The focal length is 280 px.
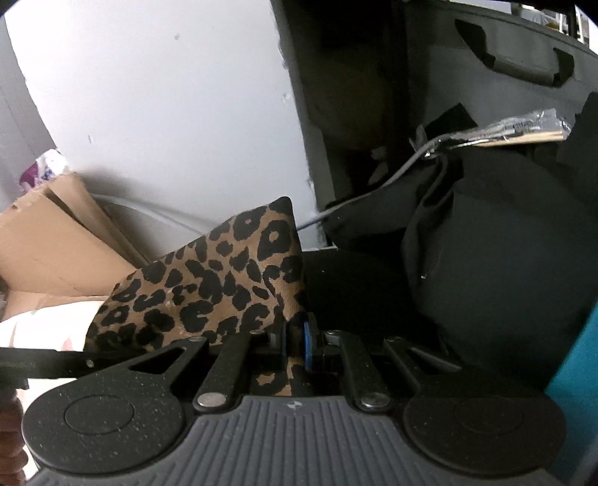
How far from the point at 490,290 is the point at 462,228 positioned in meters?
0.065

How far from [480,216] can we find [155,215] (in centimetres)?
29.9

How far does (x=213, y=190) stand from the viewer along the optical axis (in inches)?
9.09

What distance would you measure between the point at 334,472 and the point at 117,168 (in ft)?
0.878

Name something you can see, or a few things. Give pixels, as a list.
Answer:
- grey crate (505, 56)

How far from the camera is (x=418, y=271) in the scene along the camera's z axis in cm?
22.8

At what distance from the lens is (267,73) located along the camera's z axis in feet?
0.523

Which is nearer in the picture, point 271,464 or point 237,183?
point 271,464

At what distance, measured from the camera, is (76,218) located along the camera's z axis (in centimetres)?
20.5

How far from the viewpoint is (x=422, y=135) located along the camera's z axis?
1.084ft

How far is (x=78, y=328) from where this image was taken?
0.334 metres

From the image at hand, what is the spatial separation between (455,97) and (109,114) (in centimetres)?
39.5

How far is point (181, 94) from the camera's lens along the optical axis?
165 millimetres

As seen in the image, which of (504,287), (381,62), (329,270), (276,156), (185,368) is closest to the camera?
(185,368)

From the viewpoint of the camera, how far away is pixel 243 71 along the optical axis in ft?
0.514

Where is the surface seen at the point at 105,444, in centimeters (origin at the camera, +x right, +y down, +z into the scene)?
(-3.8, 3.8, 3.5)

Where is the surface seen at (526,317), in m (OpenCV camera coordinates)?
(0.135, 0.037, 0.118)

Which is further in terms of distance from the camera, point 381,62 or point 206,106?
point 381,62
